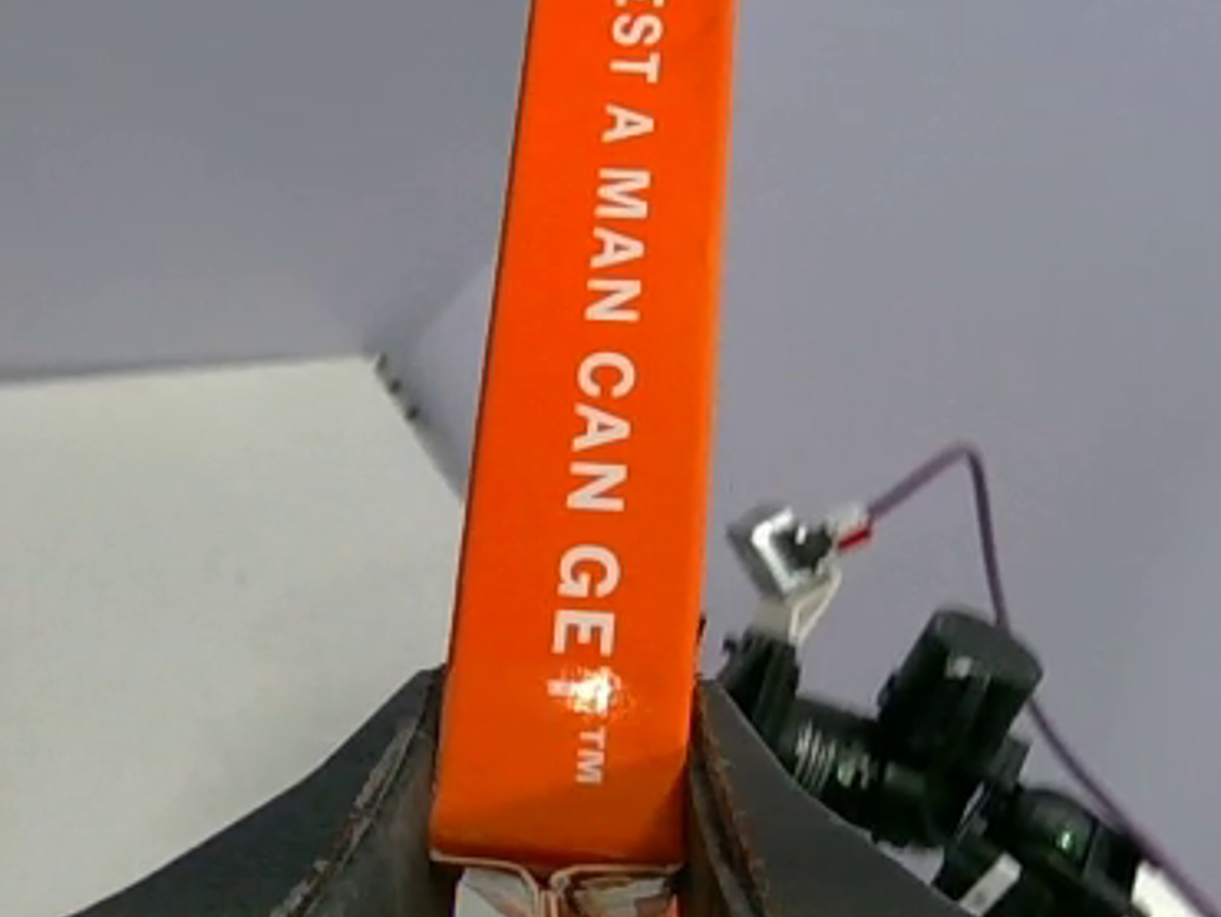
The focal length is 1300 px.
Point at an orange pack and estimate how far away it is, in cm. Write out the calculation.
Pixel: (585, 506)
Opposite edges: (498, 297), (718, 314)
Span in pixels = √((718 - 498)² + (314 - 297)²) = 221 px
Real span ≈ 2.4 cm
Depth = focal length × real span / span in pixels = 1300 × 2.4 / 221 = 14.1 cm
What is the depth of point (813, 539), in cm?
60.3
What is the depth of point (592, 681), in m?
0.123
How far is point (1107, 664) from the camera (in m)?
0.911
